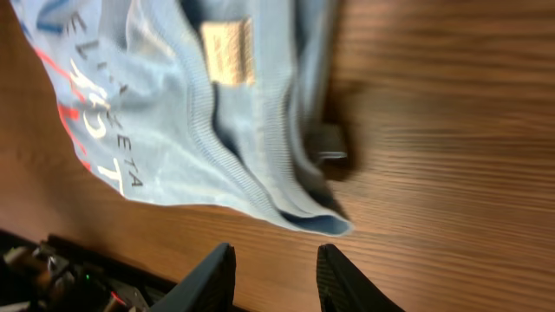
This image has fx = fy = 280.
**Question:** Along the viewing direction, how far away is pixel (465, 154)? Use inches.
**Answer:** approximately 6.3 in

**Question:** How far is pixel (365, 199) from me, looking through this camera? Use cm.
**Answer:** approximately 20.2 cm

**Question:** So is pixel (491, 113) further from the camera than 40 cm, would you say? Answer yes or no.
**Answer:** no

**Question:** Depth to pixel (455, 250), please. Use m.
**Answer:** approximately 0.196 m

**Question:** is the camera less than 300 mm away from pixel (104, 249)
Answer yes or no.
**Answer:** no

